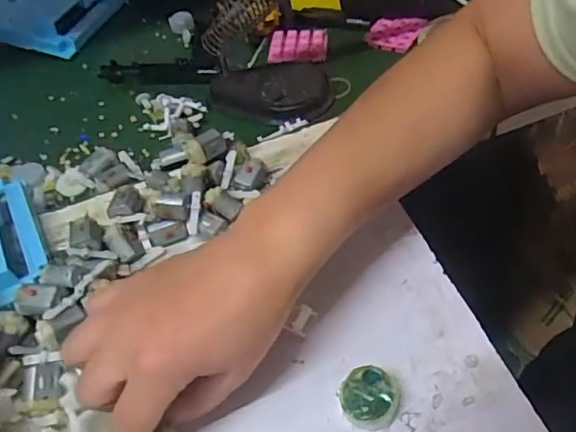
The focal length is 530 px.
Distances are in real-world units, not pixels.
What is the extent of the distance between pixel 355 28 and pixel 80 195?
324mm

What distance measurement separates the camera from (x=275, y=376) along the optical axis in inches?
13.23

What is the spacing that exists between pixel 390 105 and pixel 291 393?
18.9 cm

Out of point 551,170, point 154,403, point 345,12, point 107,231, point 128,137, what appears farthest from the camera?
point 551,170

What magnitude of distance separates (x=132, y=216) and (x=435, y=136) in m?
0.223

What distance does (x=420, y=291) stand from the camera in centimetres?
35.5

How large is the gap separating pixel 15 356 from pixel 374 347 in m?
0.219

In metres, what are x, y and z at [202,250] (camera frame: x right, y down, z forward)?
(-0.045, 0.020, 0.307)

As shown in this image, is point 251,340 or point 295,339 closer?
point 251,340

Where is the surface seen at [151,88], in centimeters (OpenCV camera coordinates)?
(-12.9, -12.5, 54.7)

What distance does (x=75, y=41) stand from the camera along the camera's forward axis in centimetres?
60.8

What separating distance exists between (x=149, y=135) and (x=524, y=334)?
789mm

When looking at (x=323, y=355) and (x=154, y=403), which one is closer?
(x=154, y=403)

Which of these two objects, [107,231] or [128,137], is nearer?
[107,231]

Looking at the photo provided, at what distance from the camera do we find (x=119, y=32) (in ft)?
2.076

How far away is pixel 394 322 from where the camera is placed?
34.4 cm

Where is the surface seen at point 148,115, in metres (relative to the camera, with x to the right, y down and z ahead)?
(-0.124, -0.093, 0.514)

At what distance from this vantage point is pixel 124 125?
516mm

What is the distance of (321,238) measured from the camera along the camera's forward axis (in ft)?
0.977

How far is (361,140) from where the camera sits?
31.9 centimetres

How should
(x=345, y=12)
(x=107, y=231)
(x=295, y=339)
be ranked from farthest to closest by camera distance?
1. (x=345, y=12)
2. (x=107, y=231)
3. (x=295, y=339)

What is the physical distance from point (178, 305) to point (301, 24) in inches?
15.55

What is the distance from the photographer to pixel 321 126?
1.492 ft
